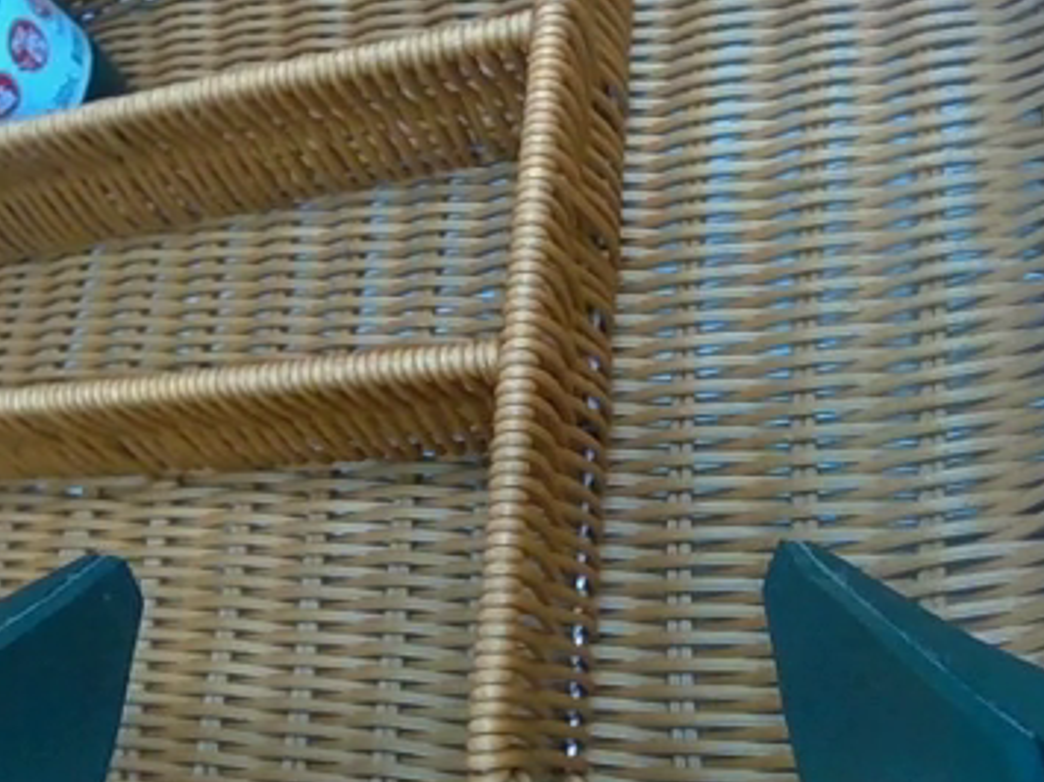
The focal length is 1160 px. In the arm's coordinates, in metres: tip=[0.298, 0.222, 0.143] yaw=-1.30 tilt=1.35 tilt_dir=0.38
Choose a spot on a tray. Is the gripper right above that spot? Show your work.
Tray: at (957, 327)
Where the gripper would land: (693, 732)
Error right in the picture ≈ 0.067 m
Error up in the picture ≈ 0.079 m
Picture right, in the arm's axes = (cos(yaw), sin(yaw)) = (cos(-1.30), sin(-1.30)) = (0.267, -0.964)
Picture up, in the arm's axes = (-sin(yaw), cos(yaw)) = (0.964, 0.267)
Move = error right · picture right + error up · picture up = 0.067 · (0.267, -0.964) + 0.079 · (0.964, 0.267) = (0.094, -0.043) m
Goal = tip + move = (0.298, 0.222) + (0.094, -0.043) = (0.392, 0.179) m
Distance to move = √(0.094² + (-0.043)²) = 0.103 m
Lined up (within 0.02 m)? 0.103 ≥ 0.02, so no
